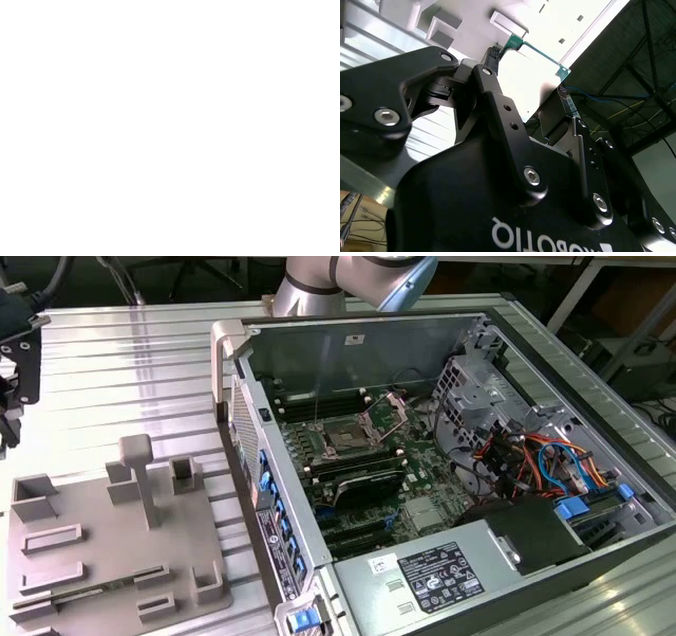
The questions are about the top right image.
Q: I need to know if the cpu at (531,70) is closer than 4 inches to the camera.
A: No.
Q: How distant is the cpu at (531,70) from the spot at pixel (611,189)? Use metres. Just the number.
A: 0.090
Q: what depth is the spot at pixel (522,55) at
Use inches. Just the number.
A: 5.5
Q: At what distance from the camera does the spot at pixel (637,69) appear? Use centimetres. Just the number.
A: 120.6
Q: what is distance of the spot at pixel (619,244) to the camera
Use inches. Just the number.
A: 3.1
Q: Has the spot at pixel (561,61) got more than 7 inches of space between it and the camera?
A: Yes.
